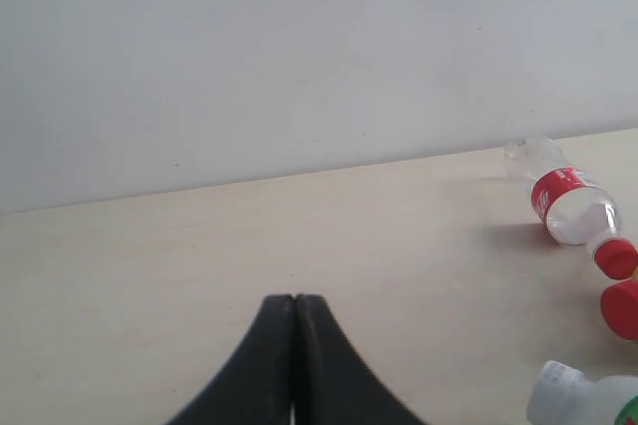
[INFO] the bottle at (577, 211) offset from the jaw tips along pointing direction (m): 0.341
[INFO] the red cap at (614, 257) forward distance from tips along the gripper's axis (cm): 25.8
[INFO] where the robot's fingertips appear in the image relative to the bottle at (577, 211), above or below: below
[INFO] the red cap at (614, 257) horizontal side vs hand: right
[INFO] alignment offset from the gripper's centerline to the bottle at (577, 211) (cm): right by 25.3; down by 11.1
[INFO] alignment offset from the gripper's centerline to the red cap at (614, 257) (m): right by 0.240; down by 0.114
